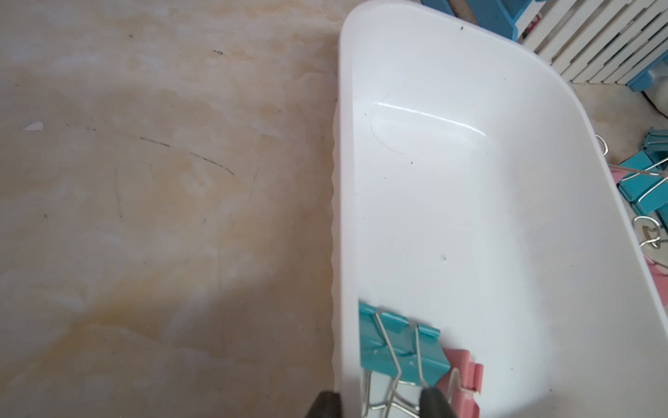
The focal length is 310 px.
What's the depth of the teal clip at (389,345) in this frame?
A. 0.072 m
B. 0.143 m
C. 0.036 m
B
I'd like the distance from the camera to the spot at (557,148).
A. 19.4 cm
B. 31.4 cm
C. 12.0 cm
A
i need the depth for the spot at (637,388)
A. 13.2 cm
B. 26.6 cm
A
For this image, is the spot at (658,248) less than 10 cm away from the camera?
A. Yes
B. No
B
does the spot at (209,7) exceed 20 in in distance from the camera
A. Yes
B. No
B
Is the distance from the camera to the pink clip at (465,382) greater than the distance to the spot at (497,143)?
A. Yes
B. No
B
